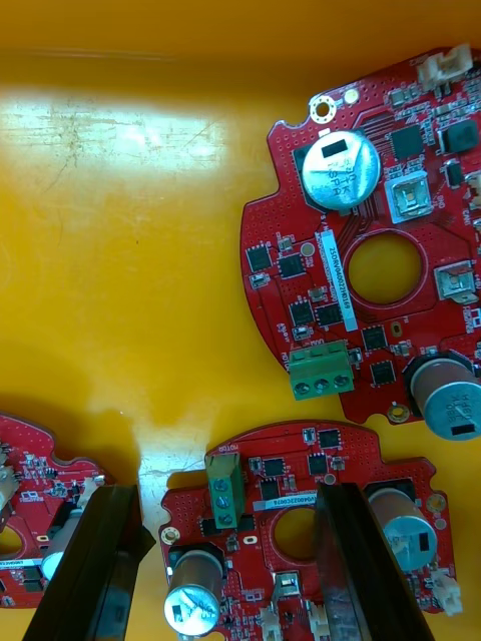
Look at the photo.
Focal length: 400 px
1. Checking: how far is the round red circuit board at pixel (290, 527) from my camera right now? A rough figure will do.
5 inches
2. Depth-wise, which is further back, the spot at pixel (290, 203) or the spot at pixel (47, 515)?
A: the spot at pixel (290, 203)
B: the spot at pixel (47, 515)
B
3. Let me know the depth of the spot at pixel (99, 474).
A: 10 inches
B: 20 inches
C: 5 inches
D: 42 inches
C
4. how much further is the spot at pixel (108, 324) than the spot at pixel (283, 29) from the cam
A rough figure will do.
1 inch
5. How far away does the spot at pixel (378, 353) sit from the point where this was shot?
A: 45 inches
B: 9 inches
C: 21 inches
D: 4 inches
D
